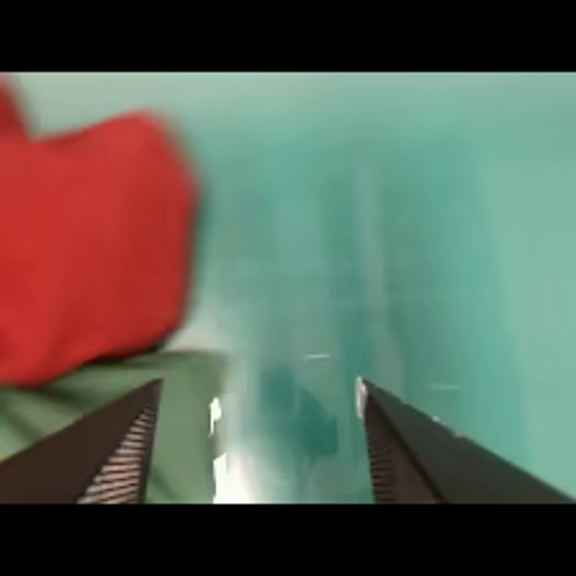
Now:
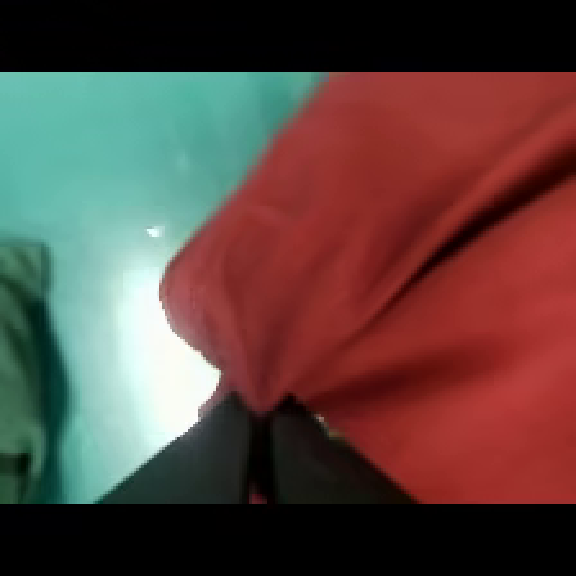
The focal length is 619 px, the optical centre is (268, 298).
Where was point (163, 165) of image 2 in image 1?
[316, 302]
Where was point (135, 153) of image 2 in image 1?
[294, 287]
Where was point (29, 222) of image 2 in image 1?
[196, 328]
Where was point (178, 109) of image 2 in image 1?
[337, 258]
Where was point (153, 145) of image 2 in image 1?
[311, 283]
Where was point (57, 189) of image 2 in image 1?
[225, 305]
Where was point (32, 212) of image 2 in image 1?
[200, 320]
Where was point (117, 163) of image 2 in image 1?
[278, 293]
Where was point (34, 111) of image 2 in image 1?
[218, 239]
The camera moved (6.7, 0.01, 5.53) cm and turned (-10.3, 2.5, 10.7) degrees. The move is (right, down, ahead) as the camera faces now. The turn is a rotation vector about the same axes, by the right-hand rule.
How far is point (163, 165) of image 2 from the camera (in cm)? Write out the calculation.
Same point in image 1: (316, 302)
Lens distortion: small
Corrected for the turn = (316, 302) rotated by (10.3, -2.5, -10.7) degrees = (279, 184)
Parallax in x = 279 - 163 = 116 px
Pixels from centre = 279 - 268 = 11 px
Depth = (focal length * move right - pixels from centre * move ahead) / parallax = (619 * 6.7 - 11 * 5.53) / 116 = (4147.3 - 60.83) / 116 = 4086.47 / 116 = 35.2 cm
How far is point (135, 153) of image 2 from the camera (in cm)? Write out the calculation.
Same point in image 1: (294, 287)
Lens distortion: small
Corrected for the turn = (294, 287) rotated by (10.3, -2.5, -10.7) degrees = (254, 173)
Parallax in x = 254 - 135 = 119 px
Pixels from centre = 254 - 268 = -14 px
Depth = (focal length * move right - pixels from centre * move ahead) / parallax = (619 * 6.7 - (-14) * 5.53) / 119 = (4147.3 - (-77.42)) / 119 = 4224.72 / 119 = 35.5 cm
